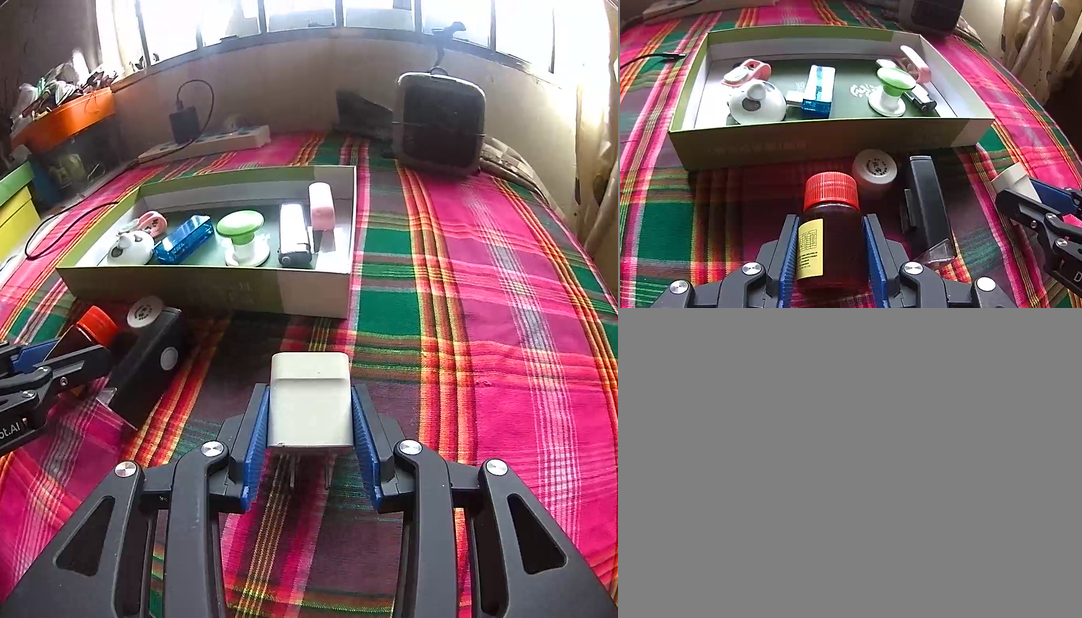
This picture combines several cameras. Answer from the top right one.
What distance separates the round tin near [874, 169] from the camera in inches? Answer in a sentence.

Its depth is about 5.6 inches.

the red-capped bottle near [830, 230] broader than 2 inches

no

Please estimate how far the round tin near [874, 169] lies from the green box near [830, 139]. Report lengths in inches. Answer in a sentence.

It comes to 1.3 inches.

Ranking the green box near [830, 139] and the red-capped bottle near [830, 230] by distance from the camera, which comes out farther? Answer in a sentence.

It would be the green box.

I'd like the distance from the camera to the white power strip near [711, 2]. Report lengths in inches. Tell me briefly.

12.9 inches from the camera.

